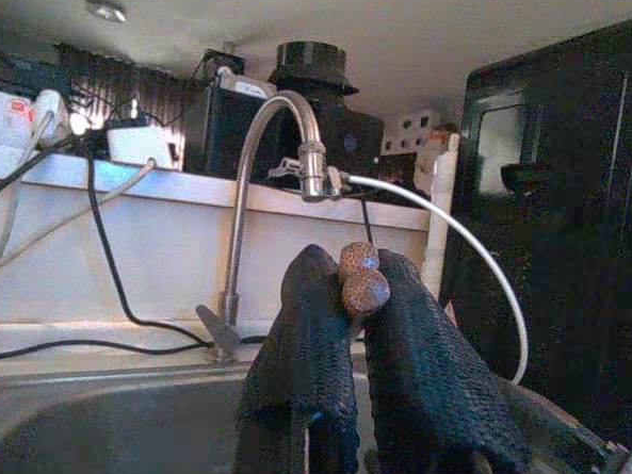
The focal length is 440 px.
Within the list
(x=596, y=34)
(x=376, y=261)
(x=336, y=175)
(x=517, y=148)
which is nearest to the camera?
(x=376, y=261)

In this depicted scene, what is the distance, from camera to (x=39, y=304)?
48.9cm

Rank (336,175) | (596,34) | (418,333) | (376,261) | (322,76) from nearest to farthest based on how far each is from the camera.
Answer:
(418,333), (376,261), (336,175), (596,34), (322,76)

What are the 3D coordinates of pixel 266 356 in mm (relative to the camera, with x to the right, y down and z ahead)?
(-8, 20, 71)

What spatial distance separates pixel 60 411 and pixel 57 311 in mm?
138

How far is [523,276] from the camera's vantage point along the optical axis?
51.7cm

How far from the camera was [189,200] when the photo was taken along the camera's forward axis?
54.8 centimetres

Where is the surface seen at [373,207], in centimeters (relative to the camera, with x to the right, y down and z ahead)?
(9.2, -4.7, 69.4)

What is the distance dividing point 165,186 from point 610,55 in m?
0.520

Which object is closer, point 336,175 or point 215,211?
point 336,175

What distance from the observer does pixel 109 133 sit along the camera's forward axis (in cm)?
47.2

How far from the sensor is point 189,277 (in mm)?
574

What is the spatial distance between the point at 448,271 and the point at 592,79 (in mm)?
289

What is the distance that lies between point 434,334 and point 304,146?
0.331 meters

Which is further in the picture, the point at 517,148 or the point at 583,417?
the point at 517,148

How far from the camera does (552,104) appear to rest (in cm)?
50.6

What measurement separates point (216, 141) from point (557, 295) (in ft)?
1.627

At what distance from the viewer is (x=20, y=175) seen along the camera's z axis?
43.0 centimetres

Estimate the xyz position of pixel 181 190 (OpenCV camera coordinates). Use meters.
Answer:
(-0.169, -0.058, 0.538)

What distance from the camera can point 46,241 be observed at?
0.479m

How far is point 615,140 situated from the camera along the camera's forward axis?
44.4 cm

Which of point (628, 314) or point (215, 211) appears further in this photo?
point (215, 211)

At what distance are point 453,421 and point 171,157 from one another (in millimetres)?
502
